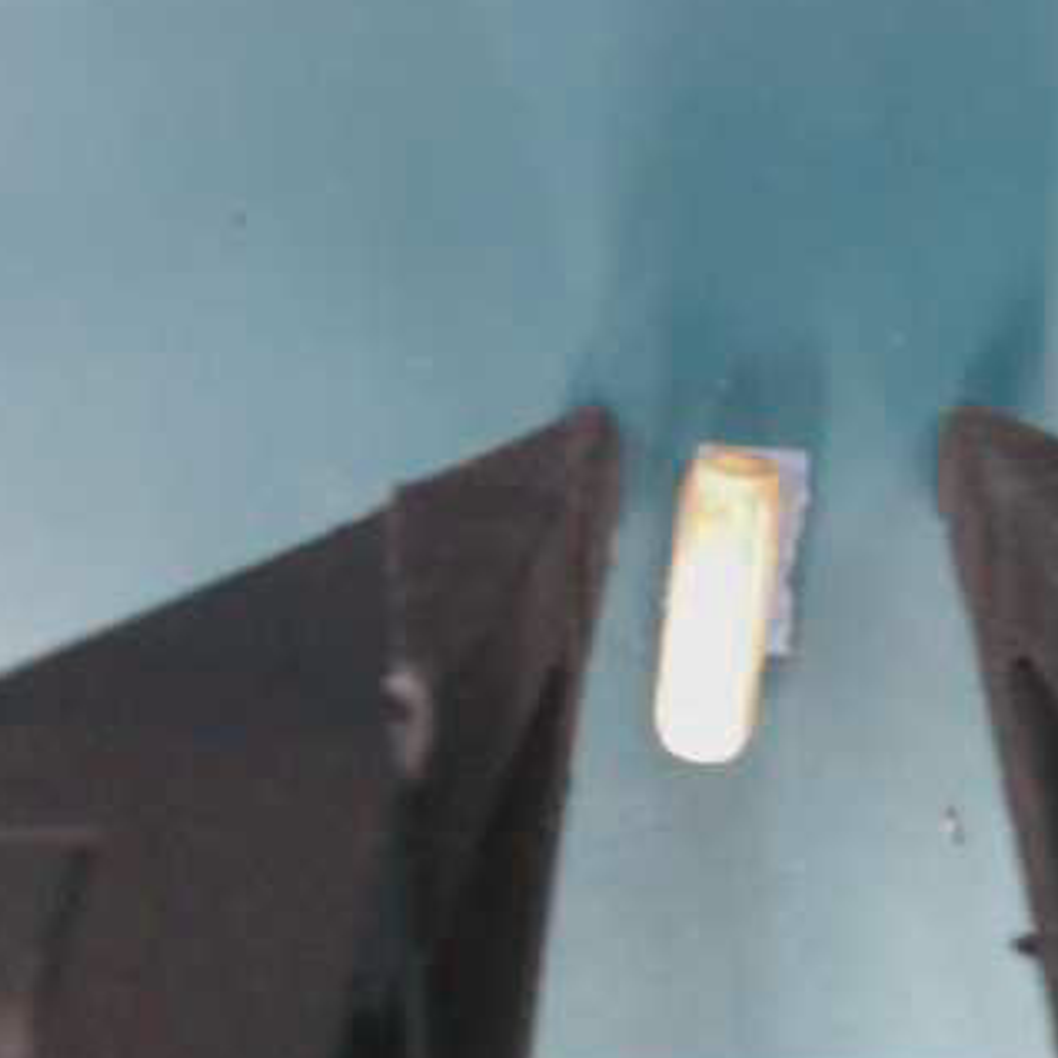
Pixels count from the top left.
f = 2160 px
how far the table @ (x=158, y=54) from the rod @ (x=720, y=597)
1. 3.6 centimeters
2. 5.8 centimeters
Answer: 2.
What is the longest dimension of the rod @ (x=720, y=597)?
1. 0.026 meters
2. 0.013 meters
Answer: 1.
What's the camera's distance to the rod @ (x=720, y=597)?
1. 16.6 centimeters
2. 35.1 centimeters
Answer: 1.
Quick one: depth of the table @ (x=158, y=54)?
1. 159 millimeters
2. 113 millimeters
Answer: 1.
